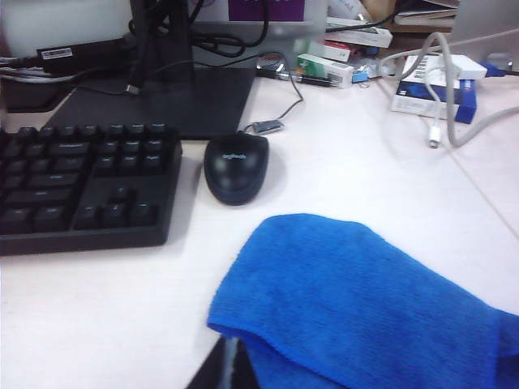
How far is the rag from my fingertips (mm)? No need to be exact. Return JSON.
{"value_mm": 145}
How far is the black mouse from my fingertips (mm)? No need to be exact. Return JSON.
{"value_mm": 233}
